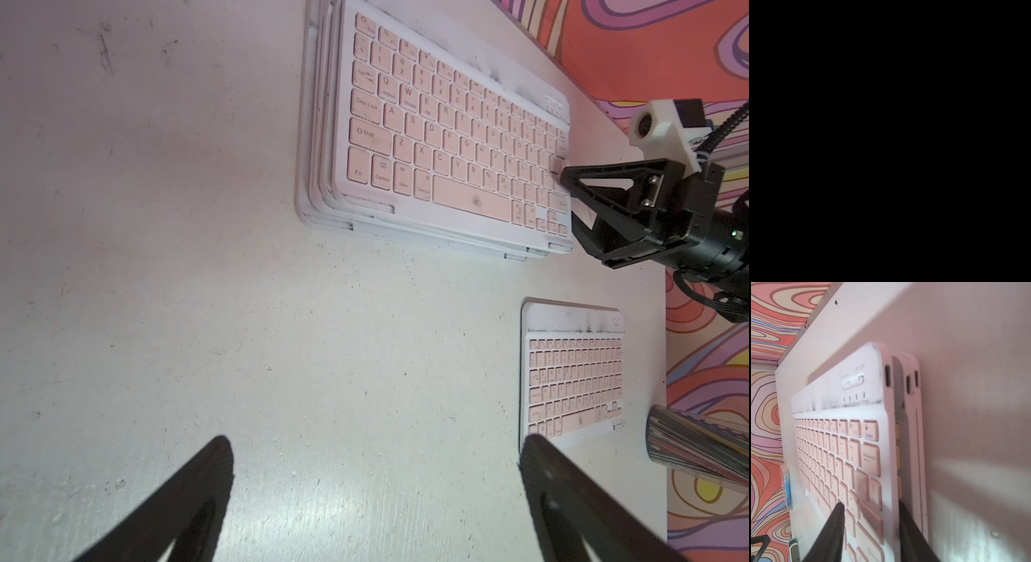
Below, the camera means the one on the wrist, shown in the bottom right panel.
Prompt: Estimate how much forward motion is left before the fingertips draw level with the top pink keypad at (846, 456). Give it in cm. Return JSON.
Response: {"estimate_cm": 2.9}

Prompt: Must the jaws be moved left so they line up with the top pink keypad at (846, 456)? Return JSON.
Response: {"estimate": true}

